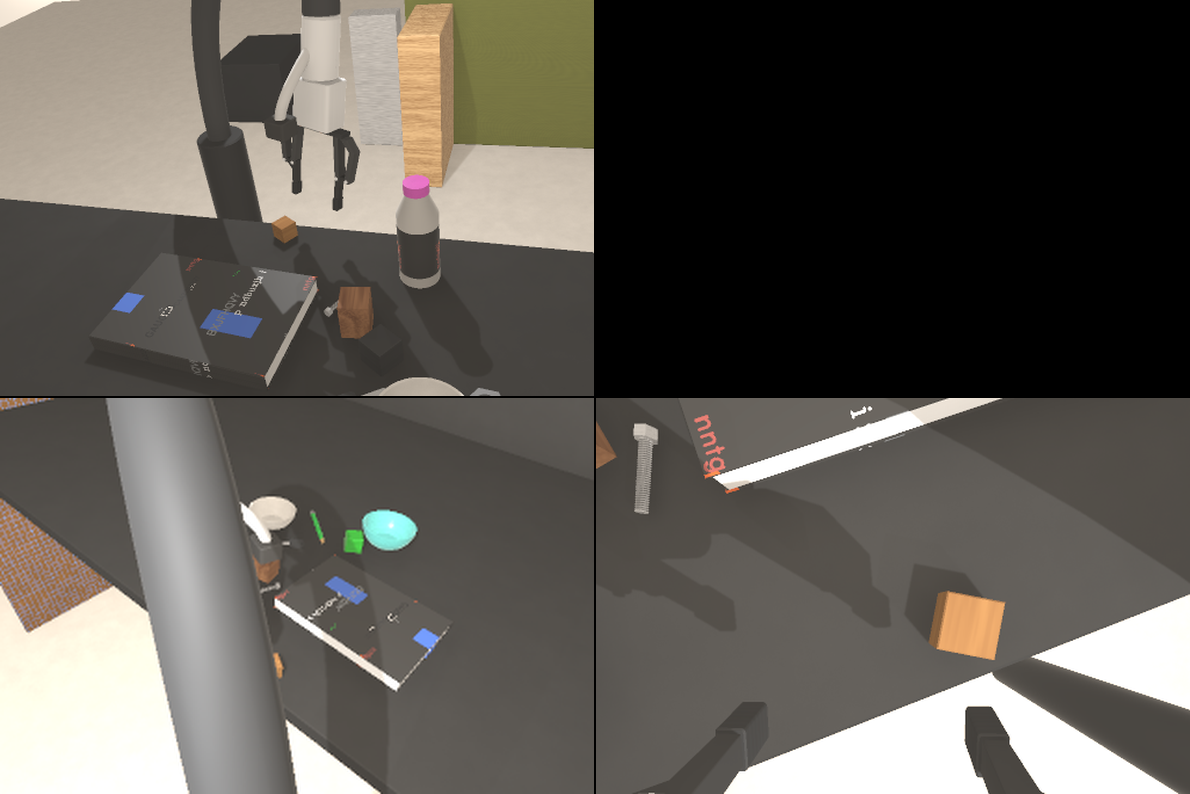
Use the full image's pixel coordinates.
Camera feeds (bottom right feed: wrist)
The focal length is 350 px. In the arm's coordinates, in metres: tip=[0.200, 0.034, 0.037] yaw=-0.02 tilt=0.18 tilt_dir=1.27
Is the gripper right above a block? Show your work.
Block: pixel (967, 624)
Spot straight below the gripper: (870, 682)
Gap right in the image ≈ 0.041 m
Gap up in the image ≈ 0.030 m
Image right, in the arm's axes = (cos(yaw), sin(yaw)) = (cos(-0.02), sin(-0.02)) = (1.000, -0.020)
Image up, in the arm's axes = (-sin(yaw), cos(yaw)) = (0.020, 1.000)
Move = gap right * image right + gap up * image up = 0.041 * (1.000, -0.020) + 0.030 * (0.020, 1.000) = (0.042, 0.029) m
Goal = tip + move = (0.200, 0.034) + (0.042, 0.029) = (0.242, 0.063) m
Distance to move = sqrt(0.042^2 + 0.029^2) = 0.051 m
Lined up (within 0.02 m)? 0.051 >= 0.02, so no
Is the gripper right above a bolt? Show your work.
Bolt: pixel (644, 465)
Spot straight below the gripper: (870, 682)
Gap right in the image ≈ -0.108 m
Gap up in the image ≈ 0.104 m
Image right, in the arm's axes = (cos(yaw), sin(yaw)) = (cos(-0.02), sin(-0.02)) = (1.000, -0.020)
Image up, in the arm's axes = (-sin(yaw), cos(yaw)) = (0.020, 1.000)
Move = gap right * image right + gap up * image up = -0.108 * (1.000, -0.020) + 0.104 * (0.020, 1.000) = (-0.106, 0.106) m
Goal = tip + move = (0.200, 0.034) + (-0.106, 0.106) = (0.094, 0.140) m
Distance to move = sqrt((-0.106)^2 + 0.106^2) = 0.150 m
Lined up (within 0.02 m)? 0.150 >= 0.02, so no
